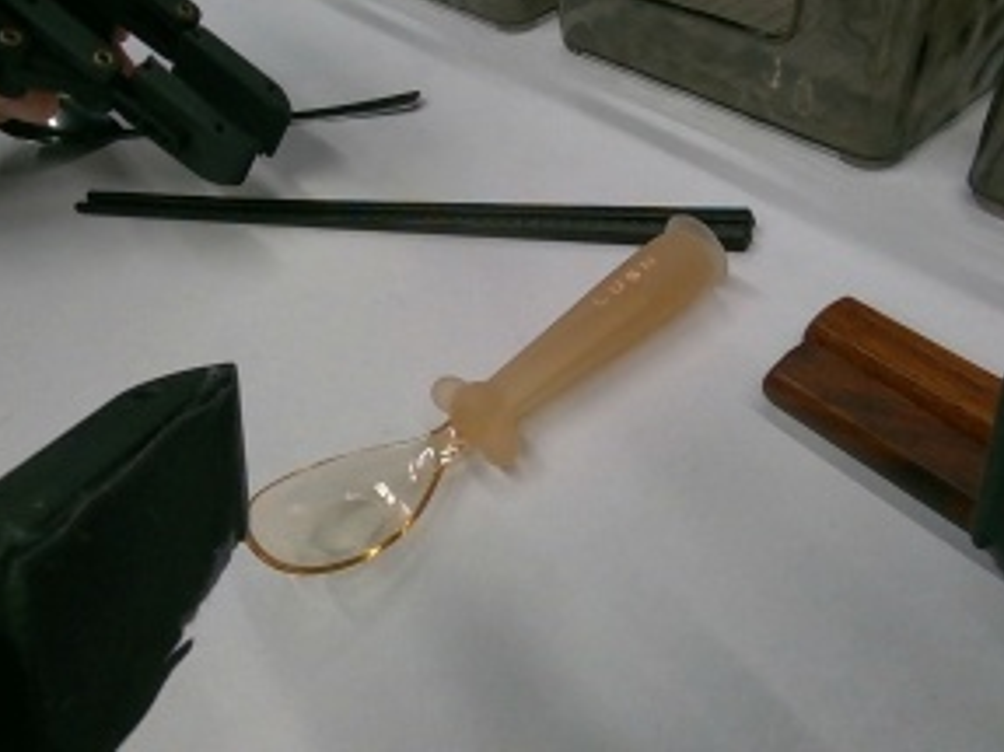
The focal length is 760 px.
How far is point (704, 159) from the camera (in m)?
0.238
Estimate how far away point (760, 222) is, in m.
0.214
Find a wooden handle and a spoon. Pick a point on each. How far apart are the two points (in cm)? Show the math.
Wooden handle: pixel (869, 382), depth: about 15.9 cm
Spoon: pixel (348, 501), depth: about 17.1 cm
Offset in the image plane: about 11.5 cm
Depth offset = 17.1 - 15.9 = 1.2 cm
Straight-line distance = sqrt(offset in the image plane^2 + depth offset^2) = sqrt(11.5^2 + 1.2^2) = 11.6 cm
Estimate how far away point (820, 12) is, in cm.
20.8
